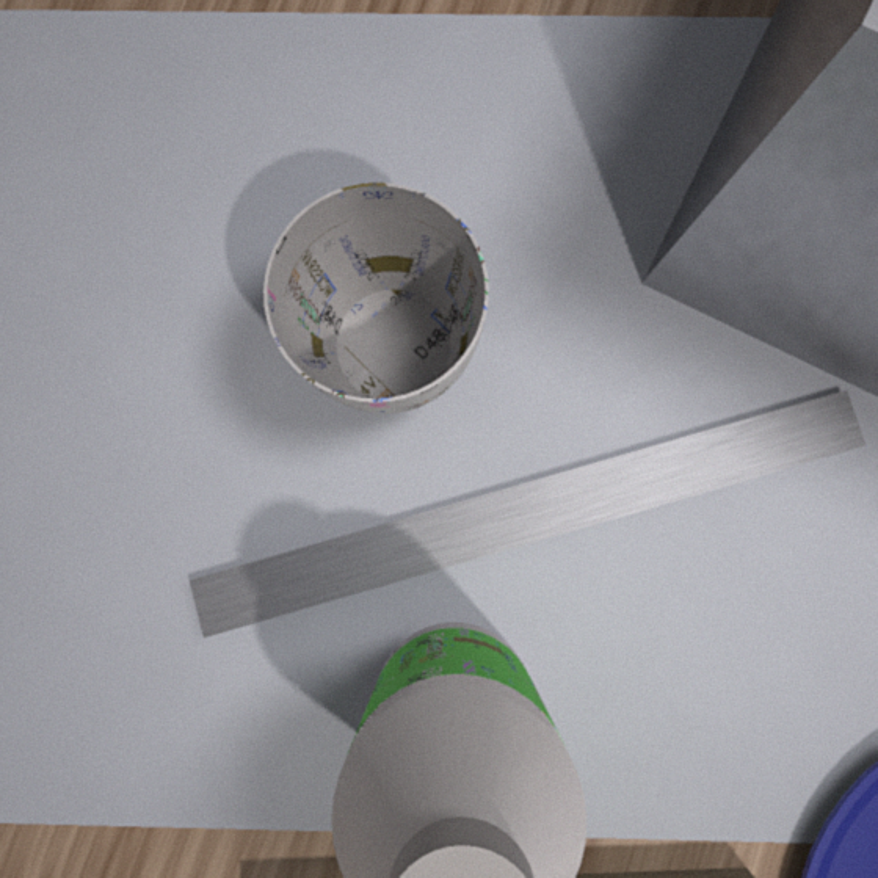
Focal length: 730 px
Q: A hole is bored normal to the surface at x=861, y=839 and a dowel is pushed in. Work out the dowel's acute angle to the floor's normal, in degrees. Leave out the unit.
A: 0
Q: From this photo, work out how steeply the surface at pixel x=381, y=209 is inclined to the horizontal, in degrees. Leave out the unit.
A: 88
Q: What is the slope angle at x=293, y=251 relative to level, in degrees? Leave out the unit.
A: 89
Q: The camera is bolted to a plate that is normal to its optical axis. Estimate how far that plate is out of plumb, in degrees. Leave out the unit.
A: 84
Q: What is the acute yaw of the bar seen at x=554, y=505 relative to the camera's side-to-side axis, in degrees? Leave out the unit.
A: 16
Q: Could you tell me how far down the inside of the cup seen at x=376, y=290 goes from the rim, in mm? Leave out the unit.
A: 76
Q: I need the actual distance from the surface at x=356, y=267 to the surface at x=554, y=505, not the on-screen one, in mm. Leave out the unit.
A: 124
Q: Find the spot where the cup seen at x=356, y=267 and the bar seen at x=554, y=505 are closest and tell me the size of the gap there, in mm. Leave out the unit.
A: 43
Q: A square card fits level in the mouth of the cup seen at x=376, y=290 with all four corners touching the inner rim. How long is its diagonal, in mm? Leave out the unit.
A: 69
